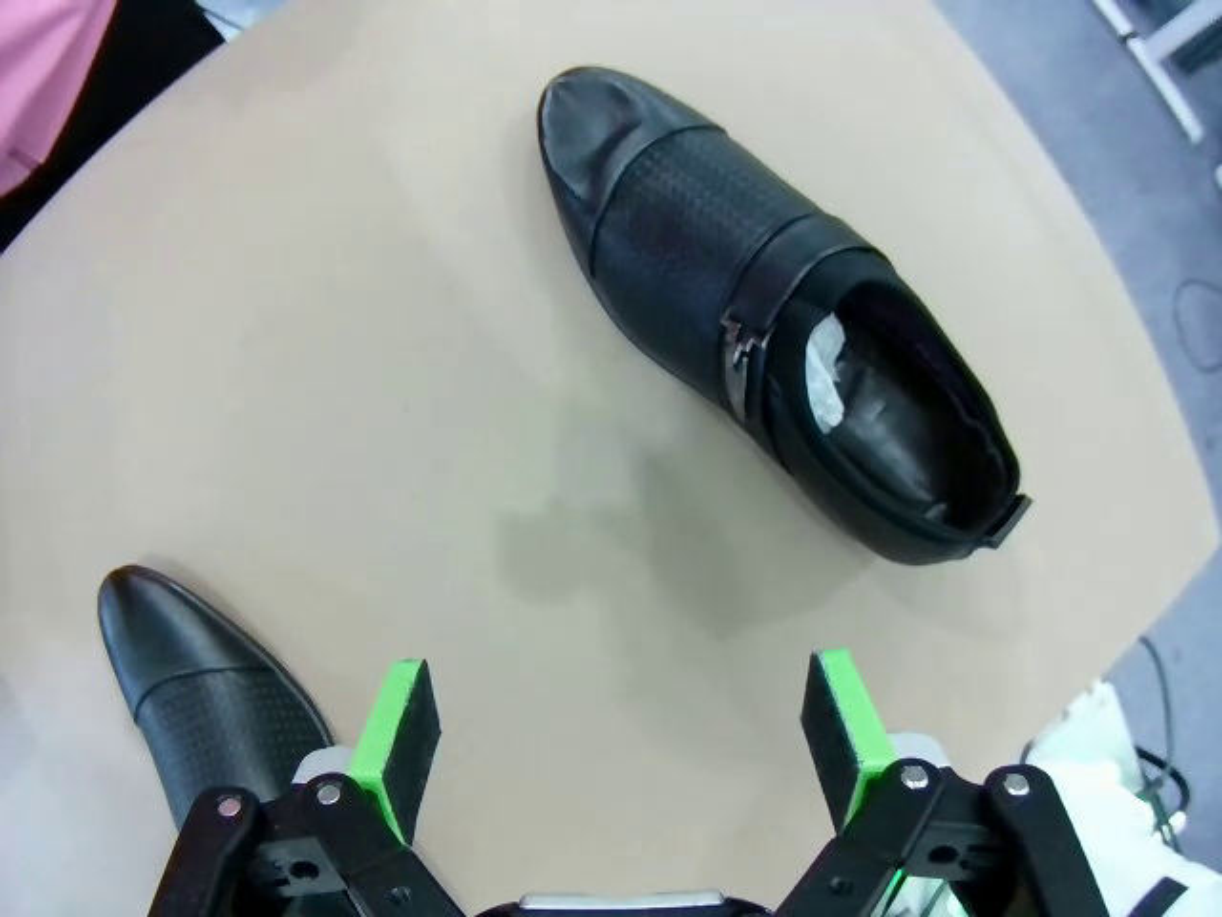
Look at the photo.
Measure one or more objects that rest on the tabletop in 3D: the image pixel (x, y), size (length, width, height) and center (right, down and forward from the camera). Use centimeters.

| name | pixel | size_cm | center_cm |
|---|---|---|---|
| black leather shoe | [758, 298] | [25.7, 8.6, 9.8] | [5.3, -6.9, 26.9] |

